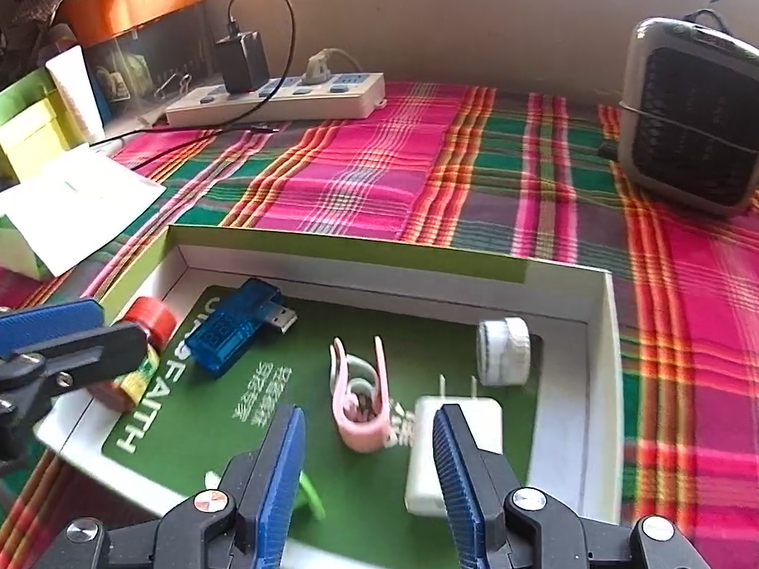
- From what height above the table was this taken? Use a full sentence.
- The camera is 6.5 inches above the table.
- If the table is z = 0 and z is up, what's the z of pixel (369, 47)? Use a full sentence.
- Relative to the table, the height of pixel (369, 47) is 1.1 inches.
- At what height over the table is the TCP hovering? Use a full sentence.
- The fingertips are 1.8 inches off the table.
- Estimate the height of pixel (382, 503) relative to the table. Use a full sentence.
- Relative to the table, the height of pixel (382, 503) is 0.0 inches.
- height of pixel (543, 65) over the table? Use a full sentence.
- Relative to the table, the height of pixel (543, 65) is 1.0 inches.
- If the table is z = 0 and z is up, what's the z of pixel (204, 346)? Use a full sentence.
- Pixel (204, 346) is 0.6 inches above the table.
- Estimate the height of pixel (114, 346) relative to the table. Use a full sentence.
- Measured up from the table, pixel (114, 346) is at 2.6 inches.
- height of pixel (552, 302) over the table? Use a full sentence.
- Relative to the table, the height of pixel (552, 302) is 0.6 inches.
